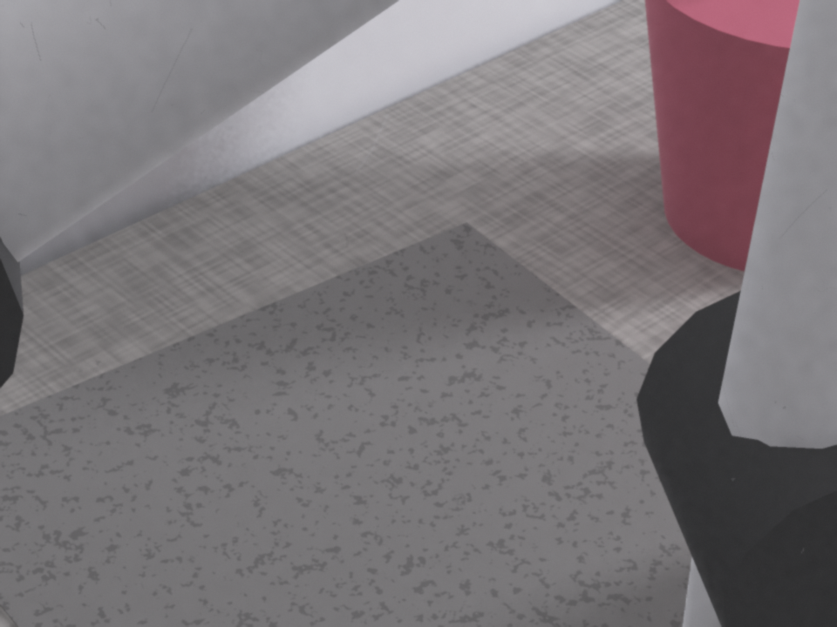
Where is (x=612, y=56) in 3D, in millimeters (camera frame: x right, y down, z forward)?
(92, -122, 1009)

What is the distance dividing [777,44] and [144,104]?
0.41 m

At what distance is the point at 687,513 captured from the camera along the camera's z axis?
520 mm

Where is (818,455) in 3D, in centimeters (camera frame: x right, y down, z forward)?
(9.2, 3.3, 49.1)

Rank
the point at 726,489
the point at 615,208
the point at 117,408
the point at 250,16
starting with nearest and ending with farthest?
1. the point at 250,16
2. the point at 726,489
3. the point at 117,408
4. the point at 615,208

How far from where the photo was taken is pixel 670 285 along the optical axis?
0.86 metres

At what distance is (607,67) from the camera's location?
3.282ft

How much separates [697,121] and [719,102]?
0.060 feet

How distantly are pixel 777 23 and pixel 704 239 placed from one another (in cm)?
11.0

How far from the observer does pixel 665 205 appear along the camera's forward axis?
898 millimetres

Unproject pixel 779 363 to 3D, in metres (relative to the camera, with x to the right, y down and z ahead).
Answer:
(0.083, 0.011, 0.487)

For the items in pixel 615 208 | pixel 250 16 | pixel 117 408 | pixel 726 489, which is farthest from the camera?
pixel 615 208

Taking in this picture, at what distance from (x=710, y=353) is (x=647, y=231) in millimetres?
369

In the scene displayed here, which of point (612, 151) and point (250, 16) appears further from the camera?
point (612, 151)

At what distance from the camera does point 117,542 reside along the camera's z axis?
2.425 ft

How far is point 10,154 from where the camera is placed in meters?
0.43

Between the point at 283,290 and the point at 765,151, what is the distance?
7.84 inches

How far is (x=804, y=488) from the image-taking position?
19.12 inches

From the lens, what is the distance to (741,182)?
840mm

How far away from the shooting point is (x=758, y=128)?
0.82 metres

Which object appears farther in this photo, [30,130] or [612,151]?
[612,151]

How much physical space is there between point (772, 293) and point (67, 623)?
0.32 metres
